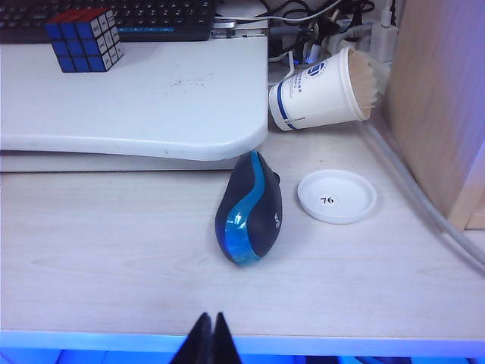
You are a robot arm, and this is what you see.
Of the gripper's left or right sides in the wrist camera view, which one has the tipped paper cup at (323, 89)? right
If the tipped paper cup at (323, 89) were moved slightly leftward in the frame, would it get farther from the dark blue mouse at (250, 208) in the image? no
